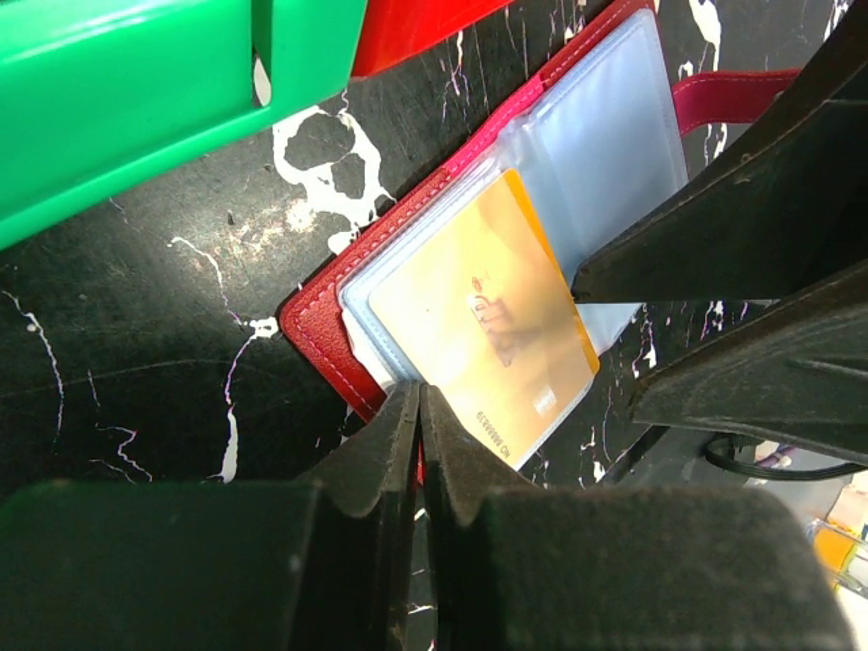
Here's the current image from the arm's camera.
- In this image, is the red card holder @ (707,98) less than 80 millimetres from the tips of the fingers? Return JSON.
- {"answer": false}
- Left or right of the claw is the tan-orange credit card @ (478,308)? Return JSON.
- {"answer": "right"}
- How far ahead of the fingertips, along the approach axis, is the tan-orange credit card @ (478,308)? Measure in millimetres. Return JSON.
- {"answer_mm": 19}
